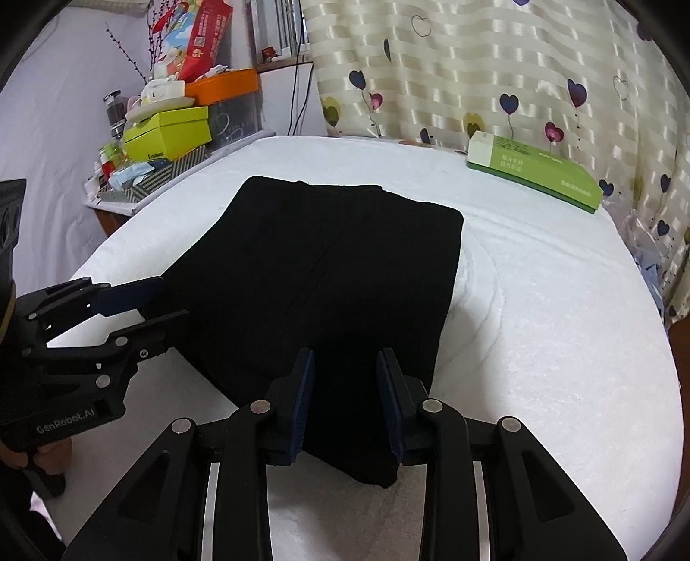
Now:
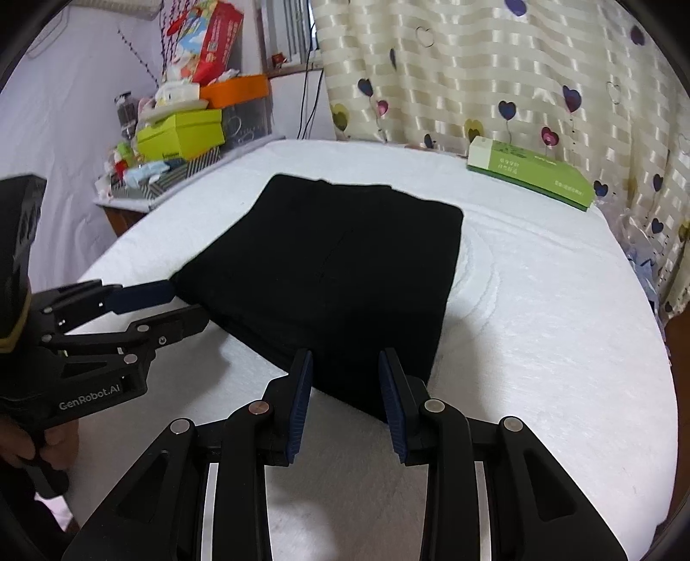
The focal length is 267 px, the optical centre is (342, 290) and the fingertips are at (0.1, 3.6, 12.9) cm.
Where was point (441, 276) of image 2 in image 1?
[439, 289]
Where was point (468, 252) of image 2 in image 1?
[467, 265]
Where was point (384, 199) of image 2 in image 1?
[373, 202]
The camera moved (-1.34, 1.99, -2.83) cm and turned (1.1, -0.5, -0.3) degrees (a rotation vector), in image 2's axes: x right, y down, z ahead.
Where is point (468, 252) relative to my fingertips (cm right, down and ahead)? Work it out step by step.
In image 1: (467, 265)
Lens distortion: too large to triangulate
Estimated depth ≈ 22.7 cm
Right of the camera ≈ 11.6 cm
Down from the camera ≈ -3.5 cm
Offset = (right, down, depth) - fingertips = (11.6, -3.5, 22.7) - (0.1, 3.6, 12.9) = (11.5, -7.1, 9.8) cm
Between the fingers? no
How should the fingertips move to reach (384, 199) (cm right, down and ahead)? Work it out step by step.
In image 1: (373, 202)
Lens distortion: too large to triangulate
Estimated depth ≈ 24.6 cm
Right of the camera ≈ 4.0 cm
Down from the camera ≈ -8.8 cm
Offset = (right, down, depth) - fingertips = (4.0, -8.8, 24.6) - (0.1, 3.6, 12.9) = (3.9, -12.4, 11.7) cm
Between the fingers? no
